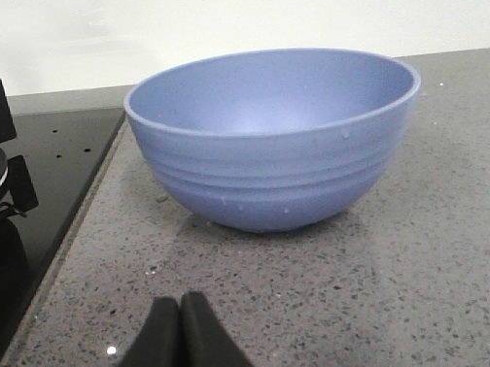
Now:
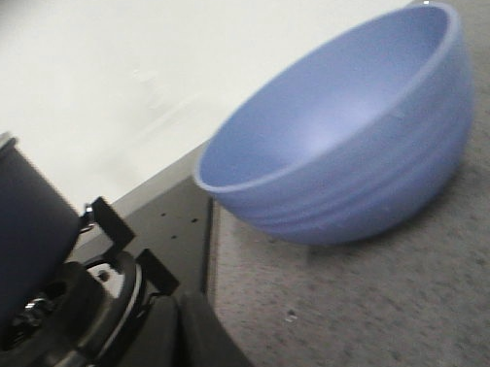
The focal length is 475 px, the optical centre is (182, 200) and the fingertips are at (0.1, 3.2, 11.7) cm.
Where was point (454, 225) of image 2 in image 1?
[326, 251]
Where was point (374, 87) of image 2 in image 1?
[312, 110]
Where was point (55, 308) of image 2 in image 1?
out of view
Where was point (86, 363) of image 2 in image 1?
out of view
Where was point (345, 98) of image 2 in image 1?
[283, 106]
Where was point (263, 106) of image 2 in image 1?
[210, 74]
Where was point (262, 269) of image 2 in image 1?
[140, 221]
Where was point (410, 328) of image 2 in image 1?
[257, 318]
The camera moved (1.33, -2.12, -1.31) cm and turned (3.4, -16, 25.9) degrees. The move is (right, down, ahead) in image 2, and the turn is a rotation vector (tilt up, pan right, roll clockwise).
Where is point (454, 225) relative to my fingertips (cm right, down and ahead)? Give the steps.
Same point in image 1: (326, 251)
Lens distortion: small
With the camera's turn undone = (326, 251) rotated by (-3.4, 16, -25.9) degrees = (502, 177)
Disparity in x = 502 - 454 = 48 px
Pixels from centre = 502 - 182 = 320 px
Depth = (focal length · move right - pixels from centre · move ahead) / disparity = (475 · 1.33 - 320 · (-1.31)) / 48 = (631.75 - (-419.2)) / 48 = 1050.95 / 48 = 21.9 cm
Right of the camera ≈ 12.4 cm
Down from the camera ≈ 1.1 cm
From the fingertips = (right, down, depth) - fingertips = (12.4, 1.1, 21.9) - (0.1, 3.2, 11.7) = (12.3, -2.1, 10.2) cm
Between the fingers? no
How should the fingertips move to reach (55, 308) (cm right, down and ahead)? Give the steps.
Same point in image 1: out of view, so can't triangulate
Estimated depth ≈ 33.3 cm
Right of the camera = (x - centre x) · depth / focal length = (55 - 182) · 33.3 / 475 = -8.9 cm
Down from the camera = (y - centre y) · depth / focal length = (308 - 200) · 33.3 / 475 = 7.6 cm
From the fingertips = (right, down, depth) - fingertips = (-8.9, 7.6, 33.3) - (0.1, 3.2, 11.7) = (-9.0, 4.4, 21.6) cm
Between the fingers? no
